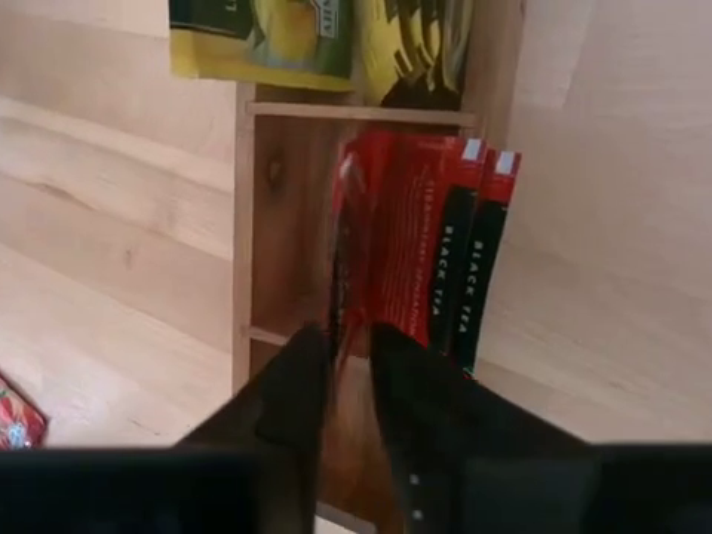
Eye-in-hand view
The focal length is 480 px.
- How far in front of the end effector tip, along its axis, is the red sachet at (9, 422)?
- 19.2 cm from the fingertips.
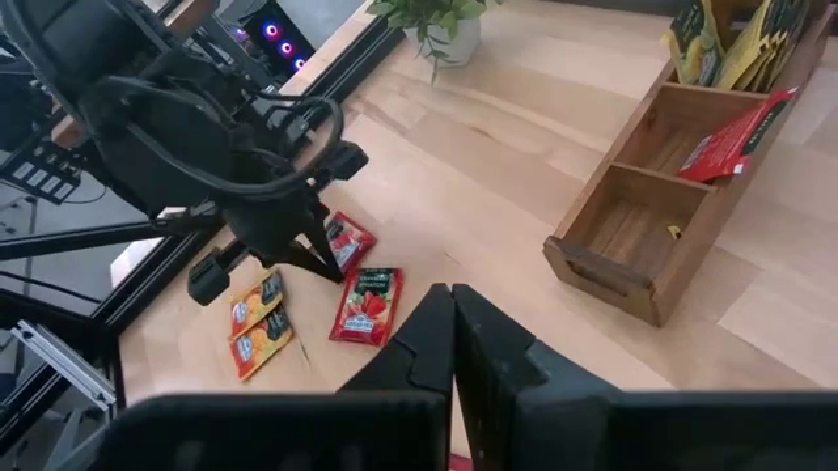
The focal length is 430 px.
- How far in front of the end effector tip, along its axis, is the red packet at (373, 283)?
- 27.6 cm from the fingertips.
